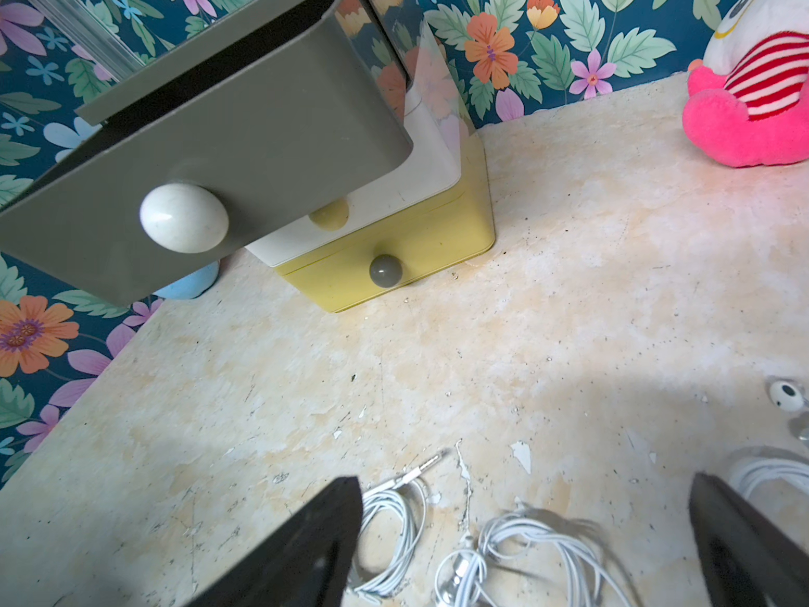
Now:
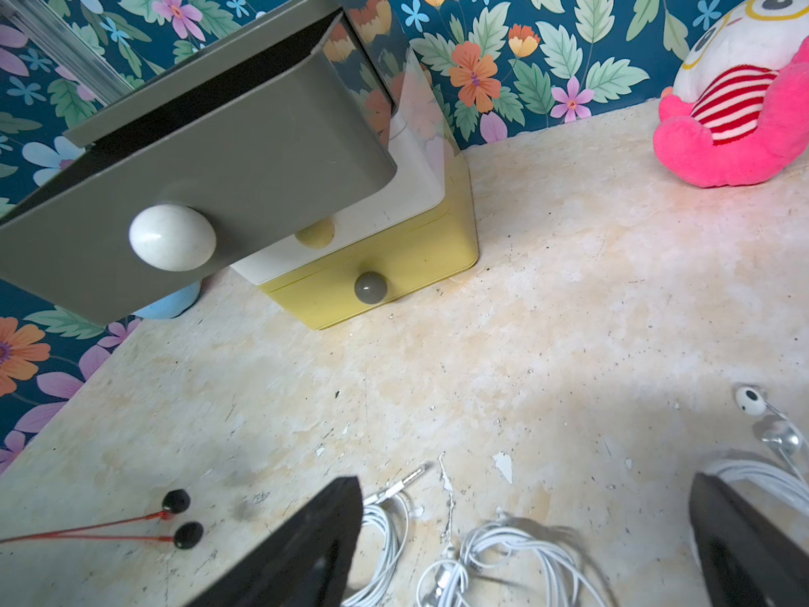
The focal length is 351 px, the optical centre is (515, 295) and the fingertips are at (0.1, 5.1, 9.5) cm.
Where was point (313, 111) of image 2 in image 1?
[324, 84]
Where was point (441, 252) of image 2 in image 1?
[457, 235]
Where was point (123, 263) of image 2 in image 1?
[133, 244]
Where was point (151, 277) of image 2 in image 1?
[163, 258]
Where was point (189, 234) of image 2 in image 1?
[200, 214]
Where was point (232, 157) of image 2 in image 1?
[242, 132]
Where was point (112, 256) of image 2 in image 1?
[122, 236]
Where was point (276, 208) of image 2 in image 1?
[288, 187]
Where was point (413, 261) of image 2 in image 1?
[428, 244]
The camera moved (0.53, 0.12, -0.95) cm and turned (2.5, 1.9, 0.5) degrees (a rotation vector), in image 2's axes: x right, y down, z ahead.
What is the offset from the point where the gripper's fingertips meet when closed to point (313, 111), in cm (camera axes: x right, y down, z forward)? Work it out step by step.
In image 1: (324, 84)
Lens distortion: small, but non-square pixels can throw off triangulation
Depth by eye ≈ 15.3 cm
Right of the camera ≈ -8.9 cm
Down from the camera ≈ -7.5 cm
From the fingertips = (right, down, depth) - fingertips = (-8.9, -7.5, 15.3) - (0.1, 5.1, 9.5) = (-9.0, -12.6, 5.8) cm
Between the fingers? no
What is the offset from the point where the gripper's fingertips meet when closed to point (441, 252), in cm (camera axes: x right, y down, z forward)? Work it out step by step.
In image 1: (457, 235)
Lens distortion: small
With the camera's turn undone = (457, 235) rotated by (-2.5, -1.9, -0.5) degrees = (445, 251)
Shift in x = 445 - 441 = 4 px, too small to triangulate
Depth by eye ≈ 33.2 cm
Right of the camera ≈ -7.0 cm
Down from the camera ≈ -3.8 cm
From the fingertips = (right, down, depth) - fingertips = (-7.0, -3.8, 33.2) - (0.1, 5.1, 9.5) = (-7.1, -8.9, 23.7) cm
Between the fingers? no
